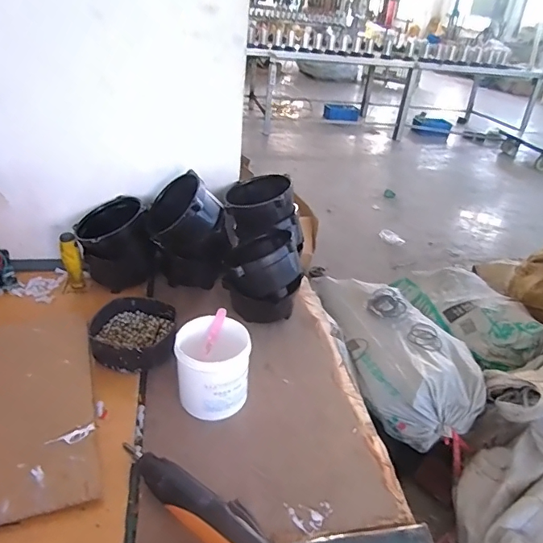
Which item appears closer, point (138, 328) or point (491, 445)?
point (138, 328)

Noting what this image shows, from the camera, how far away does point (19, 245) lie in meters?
0.88

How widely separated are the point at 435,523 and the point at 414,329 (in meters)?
0.59

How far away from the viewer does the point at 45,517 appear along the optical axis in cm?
47.3

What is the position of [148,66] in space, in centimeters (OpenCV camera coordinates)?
(-22.1, -36.9, 81.8)

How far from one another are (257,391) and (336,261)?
212.5cm

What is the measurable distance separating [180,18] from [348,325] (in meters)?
1.16

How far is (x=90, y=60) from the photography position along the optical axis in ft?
2.58

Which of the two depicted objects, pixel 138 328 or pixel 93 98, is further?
pixel 93 98

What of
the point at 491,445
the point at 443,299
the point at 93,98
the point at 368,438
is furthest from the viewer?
the point at 443,299

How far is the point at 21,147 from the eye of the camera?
81.9 cm

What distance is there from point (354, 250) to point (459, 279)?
805 mm

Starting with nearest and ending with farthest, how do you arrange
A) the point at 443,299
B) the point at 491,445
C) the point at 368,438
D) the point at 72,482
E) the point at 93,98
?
the point at 72,482 < the point at 368,438 < the point at 93,98 < the point at 491,445 < the point at 443,299

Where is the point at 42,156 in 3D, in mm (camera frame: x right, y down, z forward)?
(-424, -212, 841)

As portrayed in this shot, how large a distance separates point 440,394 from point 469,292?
82.8 cm

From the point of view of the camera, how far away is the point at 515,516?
3.759 feet

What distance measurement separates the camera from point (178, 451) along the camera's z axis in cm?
56.2

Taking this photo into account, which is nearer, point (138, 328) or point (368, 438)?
point (368, 438)

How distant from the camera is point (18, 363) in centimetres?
64.1

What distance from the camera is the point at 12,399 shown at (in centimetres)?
59.2

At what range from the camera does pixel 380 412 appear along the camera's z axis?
1.35 m

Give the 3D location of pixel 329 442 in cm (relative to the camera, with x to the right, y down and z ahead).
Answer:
(7.6, 22.2, 58.9)

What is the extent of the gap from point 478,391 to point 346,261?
1426 millimetres
